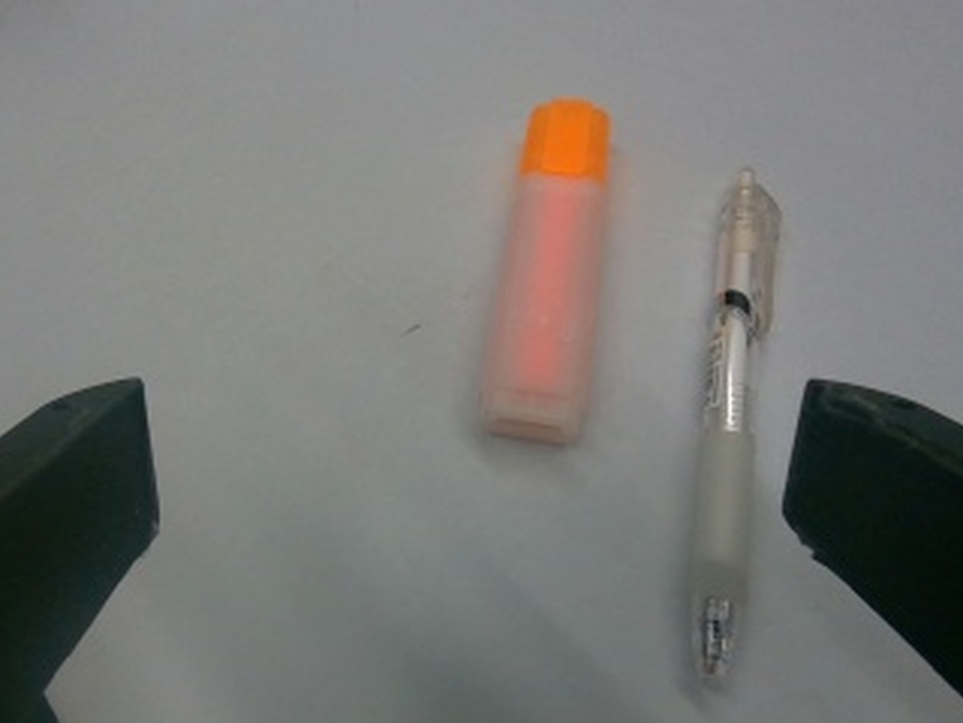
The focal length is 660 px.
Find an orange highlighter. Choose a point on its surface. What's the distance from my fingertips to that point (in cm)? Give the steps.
Where the fingertips would meet: at (462, 398), depth ≈ 11.2 cm
Orange highlighter: at (549, 272), depth ≈ 17.0 cm
Ahead = object depth - fingertip depth = 17.0 - 11.2 = 5.8 cm
Right of the fingertips ≈ 2.7 cm
Down from the fingertips ≈ -2.9 cm
Total distance = sqrt(ahead^2 + right^2 + down^2) = sqrt(5.8^2 + 2.7^2 + (-2.9)^2) = 7.0 cm
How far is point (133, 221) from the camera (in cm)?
21.2
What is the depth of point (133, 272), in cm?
20.0
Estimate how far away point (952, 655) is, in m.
0.069
